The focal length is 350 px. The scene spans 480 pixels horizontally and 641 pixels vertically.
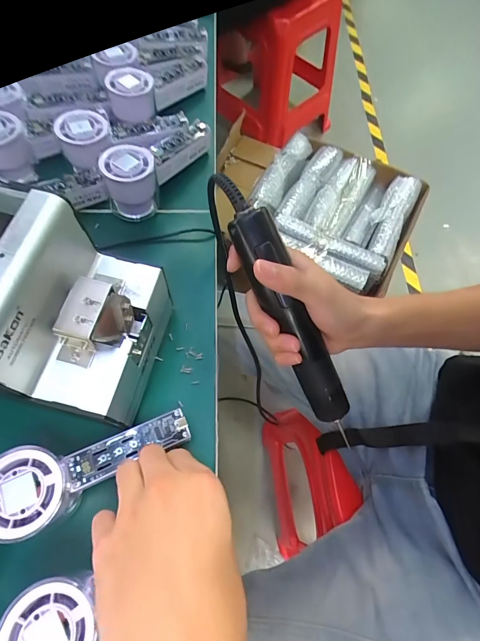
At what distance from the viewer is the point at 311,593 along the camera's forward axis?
0.411 m

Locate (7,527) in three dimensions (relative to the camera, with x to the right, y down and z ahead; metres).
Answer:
(-0.152, 0.136, 0.231)

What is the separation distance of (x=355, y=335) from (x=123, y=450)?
0.682 feet

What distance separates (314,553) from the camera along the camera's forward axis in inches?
17.89

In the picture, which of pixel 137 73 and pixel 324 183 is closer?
pixel 137 73

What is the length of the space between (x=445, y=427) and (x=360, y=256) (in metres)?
0.476

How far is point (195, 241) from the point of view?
387 mm

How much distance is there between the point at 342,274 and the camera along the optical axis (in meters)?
0.764

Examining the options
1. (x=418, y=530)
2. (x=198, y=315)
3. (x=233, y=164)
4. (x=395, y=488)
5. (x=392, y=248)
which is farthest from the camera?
(x=233, y=164)

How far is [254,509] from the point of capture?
94.8 centimetres

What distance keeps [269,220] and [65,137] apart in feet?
0.841

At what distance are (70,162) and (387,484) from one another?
544 millimetres

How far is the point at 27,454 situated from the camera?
0.814 feet

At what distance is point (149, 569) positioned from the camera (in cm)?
16.2

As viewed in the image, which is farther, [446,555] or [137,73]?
[137,73]

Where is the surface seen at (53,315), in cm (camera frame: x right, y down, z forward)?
(-13.7, -0.3, 25.9)

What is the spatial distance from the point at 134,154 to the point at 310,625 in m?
0.544

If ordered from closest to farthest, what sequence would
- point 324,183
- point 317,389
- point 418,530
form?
point 317,389
point 418,530
point 324,183

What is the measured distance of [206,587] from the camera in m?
0.160

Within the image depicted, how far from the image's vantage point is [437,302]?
329 mm

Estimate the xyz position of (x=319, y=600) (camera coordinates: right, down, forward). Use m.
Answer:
(0.091, 0.319, 0.403)

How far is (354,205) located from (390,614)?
788 millimetres

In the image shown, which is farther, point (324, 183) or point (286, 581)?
point (324, 183)
